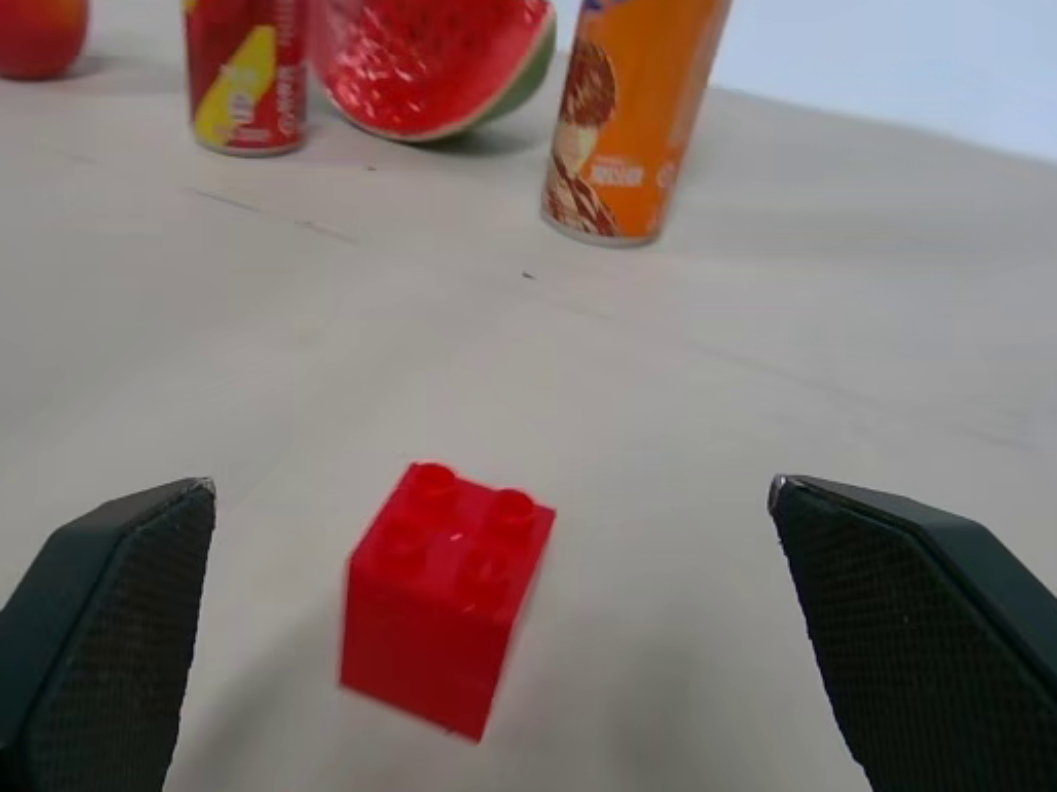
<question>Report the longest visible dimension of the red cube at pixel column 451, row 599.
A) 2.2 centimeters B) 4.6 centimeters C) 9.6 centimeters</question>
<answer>B)</answer>
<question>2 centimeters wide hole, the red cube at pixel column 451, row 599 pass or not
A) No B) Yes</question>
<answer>A)</answer>
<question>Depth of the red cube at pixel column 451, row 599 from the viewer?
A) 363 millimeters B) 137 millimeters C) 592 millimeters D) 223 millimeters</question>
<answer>B)</answer>
